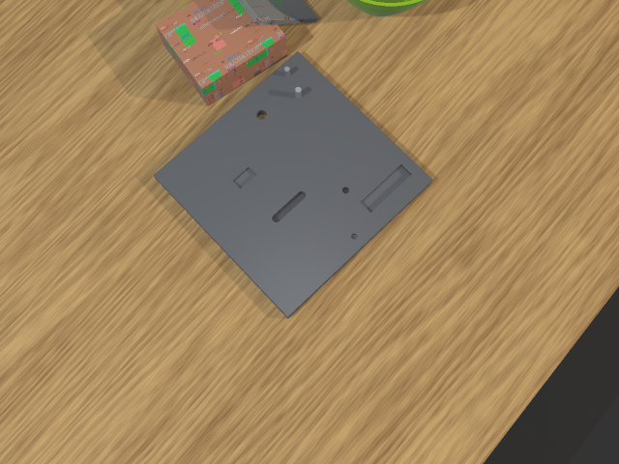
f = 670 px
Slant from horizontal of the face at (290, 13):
41 degrees
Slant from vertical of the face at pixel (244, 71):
0 degrees
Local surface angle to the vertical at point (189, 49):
90 degrees
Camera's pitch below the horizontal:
76 degrees
